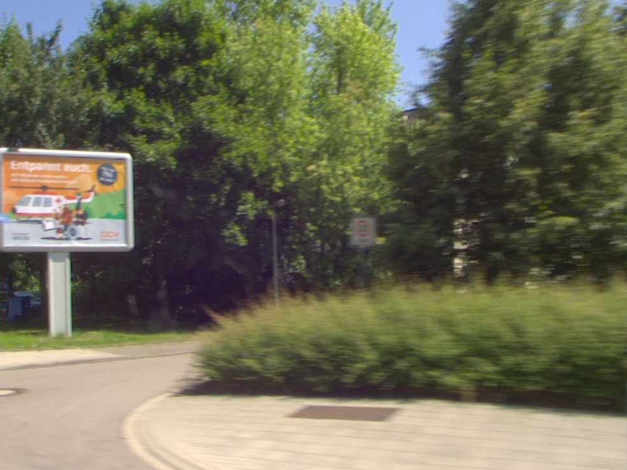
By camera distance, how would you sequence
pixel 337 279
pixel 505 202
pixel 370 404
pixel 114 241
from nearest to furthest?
1. pixel 370 404
2. pixel 505 202
3. pixel 114 241
4. pixel 337 279

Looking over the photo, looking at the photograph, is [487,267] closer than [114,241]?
Yes

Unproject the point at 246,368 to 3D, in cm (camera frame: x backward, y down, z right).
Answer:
(-904, 186, -97)

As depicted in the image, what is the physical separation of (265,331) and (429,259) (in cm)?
461

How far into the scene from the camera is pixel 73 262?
20.1m

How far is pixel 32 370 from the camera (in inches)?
489

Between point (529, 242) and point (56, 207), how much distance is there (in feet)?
42.4

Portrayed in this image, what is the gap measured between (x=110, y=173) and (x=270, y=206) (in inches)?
325

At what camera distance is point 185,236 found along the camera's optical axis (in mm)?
21185

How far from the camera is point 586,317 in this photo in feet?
25.6

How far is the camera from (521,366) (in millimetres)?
7677

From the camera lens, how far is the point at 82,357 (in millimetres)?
14311

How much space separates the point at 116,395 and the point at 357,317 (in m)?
3.86

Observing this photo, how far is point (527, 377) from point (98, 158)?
14.6 metres

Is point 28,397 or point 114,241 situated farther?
point 114,241

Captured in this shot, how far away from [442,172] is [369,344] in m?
4.85

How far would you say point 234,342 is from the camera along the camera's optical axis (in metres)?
9.60

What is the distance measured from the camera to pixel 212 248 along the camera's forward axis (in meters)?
24.3

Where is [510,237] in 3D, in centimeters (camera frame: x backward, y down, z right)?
(-1188, 7, 345)

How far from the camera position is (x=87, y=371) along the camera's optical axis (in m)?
12.0

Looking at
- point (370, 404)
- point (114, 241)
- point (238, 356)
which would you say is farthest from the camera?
point (114, 241)

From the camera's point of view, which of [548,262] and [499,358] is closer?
[499,358]

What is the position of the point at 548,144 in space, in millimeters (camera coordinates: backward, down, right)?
(-12082, -1492, 4099)
